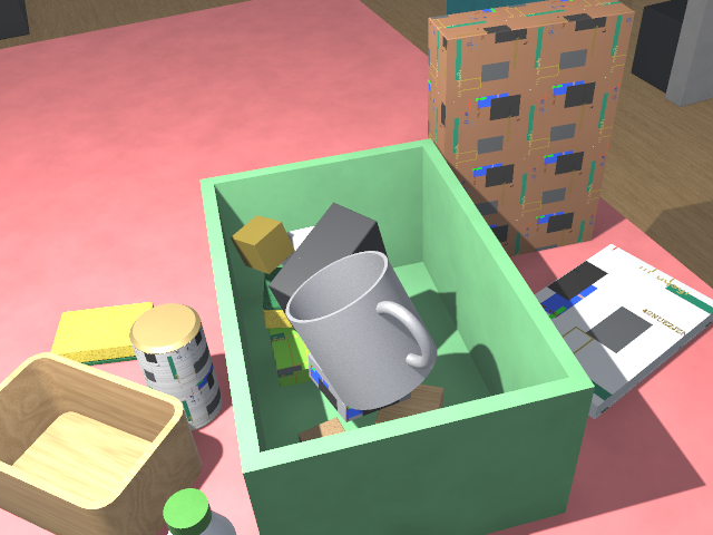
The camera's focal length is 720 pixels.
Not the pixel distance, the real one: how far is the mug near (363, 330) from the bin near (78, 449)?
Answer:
0.359m
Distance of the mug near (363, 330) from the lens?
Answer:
0.535m
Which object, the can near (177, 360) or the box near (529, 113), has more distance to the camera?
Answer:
the box
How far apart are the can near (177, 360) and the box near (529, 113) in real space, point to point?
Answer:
0.450m
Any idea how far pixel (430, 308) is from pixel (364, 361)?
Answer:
0.306m
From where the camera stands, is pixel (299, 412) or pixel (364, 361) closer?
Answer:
pixel (364, 361)
